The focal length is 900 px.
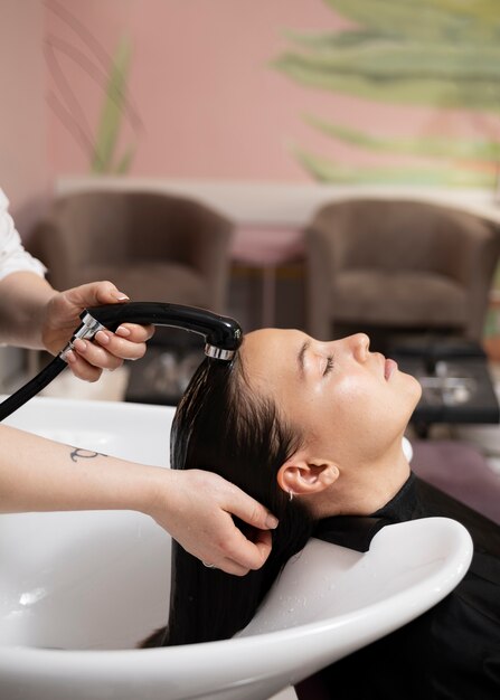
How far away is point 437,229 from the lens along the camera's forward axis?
4.49 meters

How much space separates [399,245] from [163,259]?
118 centimetres

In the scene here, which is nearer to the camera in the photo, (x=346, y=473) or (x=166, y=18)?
(x=346, y=473)

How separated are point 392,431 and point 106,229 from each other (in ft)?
11.1

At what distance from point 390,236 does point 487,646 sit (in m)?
3.54

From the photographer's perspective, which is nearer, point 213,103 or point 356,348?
point 356,348

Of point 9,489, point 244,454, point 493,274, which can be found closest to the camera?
point 9,489

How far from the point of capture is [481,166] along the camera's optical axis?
4641 mm

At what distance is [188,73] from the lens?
4.54m

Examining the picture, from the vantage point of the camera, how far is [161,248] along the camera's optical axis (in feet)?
14.6

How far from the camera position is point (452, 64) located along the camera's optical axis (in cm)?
456

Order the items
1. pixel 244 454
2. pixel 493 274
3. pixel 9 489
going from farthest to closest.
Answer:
pixel 493 274, pixel 244 454, pixel 9 489

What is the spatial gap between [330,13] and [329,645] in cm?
413

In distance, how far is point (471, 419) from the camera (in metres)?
3.09

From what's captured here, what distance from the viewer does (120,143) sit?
4.64m

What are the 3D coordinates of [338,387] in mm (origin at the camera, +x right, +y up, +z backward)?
(121, -51, -1229)

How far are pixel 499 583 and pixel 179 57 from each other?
382 centimetres

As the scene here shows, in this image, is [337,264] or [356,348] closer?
[356,348]

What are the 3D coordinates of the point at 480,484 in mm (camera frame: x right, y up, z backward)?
(468, -274, -1825)

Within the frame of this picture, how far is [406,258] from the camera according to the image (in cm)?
450

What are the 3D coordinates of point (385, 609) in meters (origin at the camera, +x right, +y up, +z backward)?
(0.14, -0.28, -0.95)

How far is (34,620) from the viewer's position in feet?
4.52

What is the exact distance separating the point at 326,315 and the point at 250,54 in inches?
56.3
